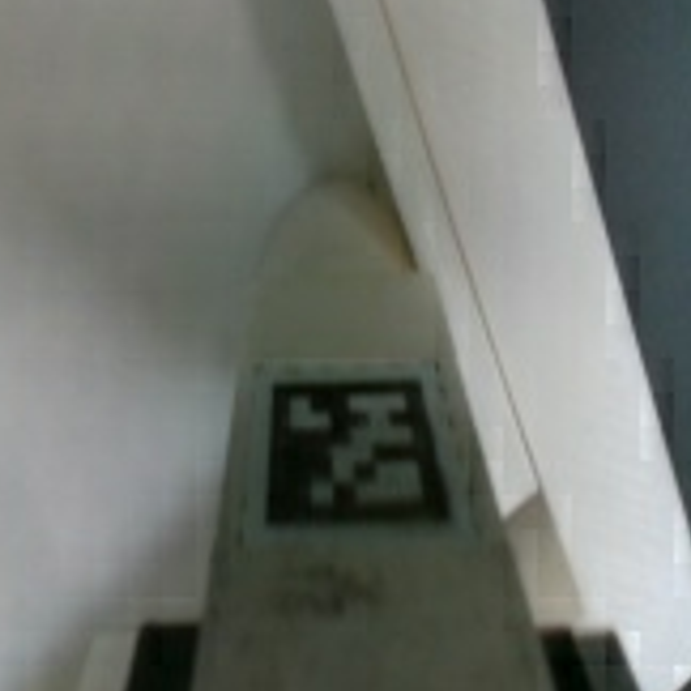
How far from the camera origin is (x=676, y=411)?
0.15 metres

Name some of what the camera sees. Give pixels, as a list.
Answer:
- leg [356, 445]

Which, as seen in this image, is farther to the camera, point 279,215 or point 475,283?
point 279,215

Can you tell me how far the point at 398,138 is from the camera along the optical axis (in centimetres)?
10.6

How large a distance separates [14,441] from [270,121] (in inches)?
2.64

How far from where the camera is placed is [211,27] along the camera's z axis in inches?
4.90

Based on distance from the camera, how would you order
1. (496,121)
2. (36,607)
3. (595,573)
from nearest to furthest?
(496,121), (595,573), (36,607)

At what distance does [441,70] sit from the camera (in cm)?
10.4

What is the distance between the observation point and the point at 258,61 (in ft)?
0.41

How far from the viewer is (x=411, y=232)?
11.0 cm

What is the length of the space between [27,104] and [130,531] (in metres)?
0.06

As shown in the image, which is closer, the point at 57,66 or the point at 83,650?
the point at 57,66

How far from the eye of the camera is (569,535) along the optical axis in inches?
4.91

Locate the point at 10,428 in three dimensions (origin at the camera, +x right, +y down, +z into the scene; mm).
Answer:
(-71, 10, 139)

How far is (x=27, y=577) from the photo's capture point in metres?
0.15

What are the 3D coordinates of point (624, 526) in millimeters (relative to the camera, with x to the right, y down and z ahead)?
(50, 18, 125)
